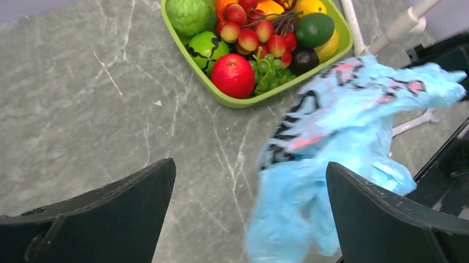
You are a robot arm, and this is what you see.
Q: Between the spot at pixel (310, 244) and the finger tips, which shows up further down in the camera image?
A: the spot at pixel (310, 244)
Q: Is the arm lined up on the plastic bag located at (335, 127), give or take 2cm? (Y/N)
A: N
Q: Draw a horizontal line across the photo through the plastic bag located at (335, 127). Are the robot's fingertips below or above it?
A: below
